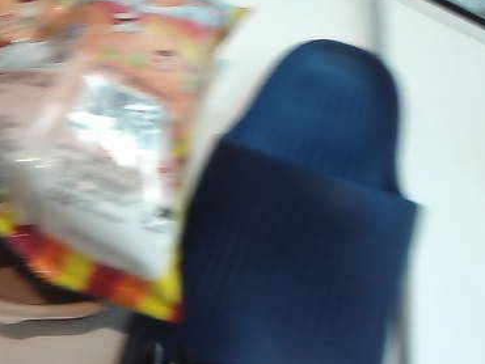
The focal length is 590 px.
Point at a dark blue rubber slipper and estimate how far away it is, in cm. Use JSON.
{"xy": [300, 229], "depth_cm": 23.9}
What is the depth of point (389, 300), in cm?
24.1
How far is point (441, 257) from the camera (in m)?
0.324
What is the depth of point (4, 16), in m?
0.279
